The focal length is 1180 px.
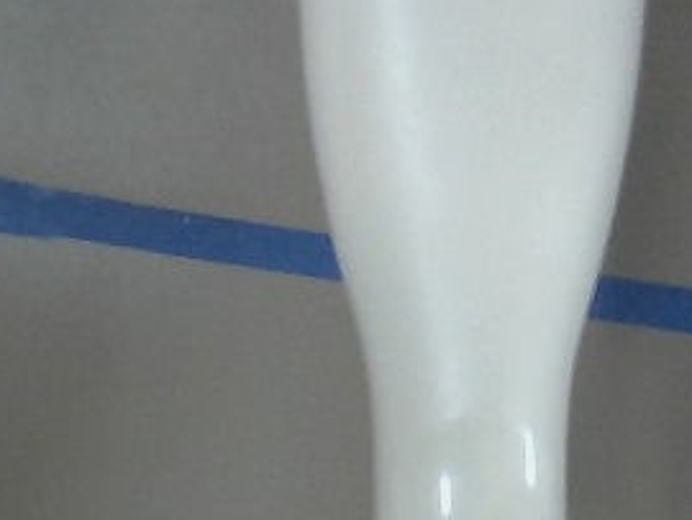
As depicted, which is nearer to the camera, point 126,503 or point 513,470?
point 513,470

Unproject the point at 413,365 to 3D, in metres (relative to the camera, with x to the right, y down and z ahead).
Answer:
(0.008, 0.012, 0.132)

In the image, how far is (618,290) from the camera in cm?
25.5

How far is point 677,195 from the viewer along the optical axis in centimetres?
25.0

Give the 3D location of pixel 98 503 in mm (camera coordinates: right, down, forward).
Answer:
(-56, 55, 267)

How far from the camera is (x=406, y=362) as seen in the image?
13.3 centimetres

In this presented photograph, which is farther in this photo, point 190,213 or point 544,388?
point 190,213

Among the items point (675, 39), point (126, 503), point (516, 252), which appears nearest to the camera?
point (516, 252)

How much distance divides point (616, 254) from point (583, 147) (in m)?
0.124

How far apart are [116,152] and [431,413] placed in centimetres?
13.8

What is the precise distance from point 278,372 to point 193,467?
0.097 feet

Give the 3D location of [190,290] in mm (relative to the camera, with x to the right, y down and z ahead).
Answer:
(-33, 7, 256)

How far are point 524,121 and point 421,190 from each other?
0.53 inches

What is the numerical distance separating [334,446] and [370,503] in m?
0.016

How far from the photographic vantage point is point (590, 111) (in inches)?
5.25

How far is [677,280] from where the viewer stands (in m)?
0.254

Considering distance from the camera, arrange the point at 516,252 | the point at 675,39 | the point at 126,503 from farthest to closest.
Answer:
the point at 126,503 → the point at 675,39 → the point at 516,252

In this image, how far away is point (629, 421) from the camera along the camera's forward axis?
0.855 ft

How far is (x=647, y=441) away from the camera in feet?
0.858

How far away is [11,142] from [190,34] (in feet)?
0.142

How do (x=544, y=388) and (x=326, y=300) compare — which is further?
(x=326, y=300)

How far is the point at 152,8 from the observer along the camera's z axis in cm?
24.5

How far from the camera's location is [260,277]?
0.255m
